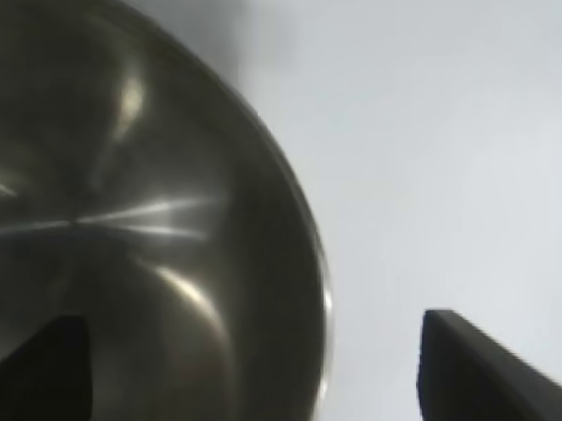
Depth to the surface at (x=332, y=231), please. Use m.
0.277 metres.

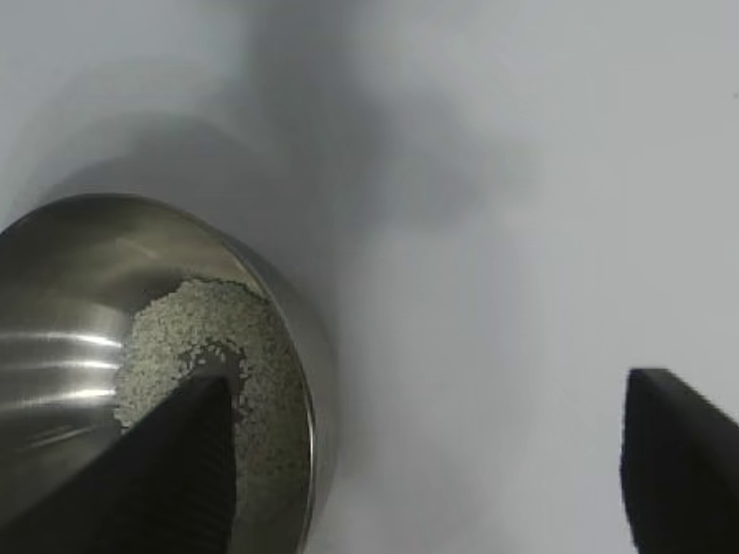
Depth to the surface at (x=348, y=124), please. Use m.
0.450 metres.

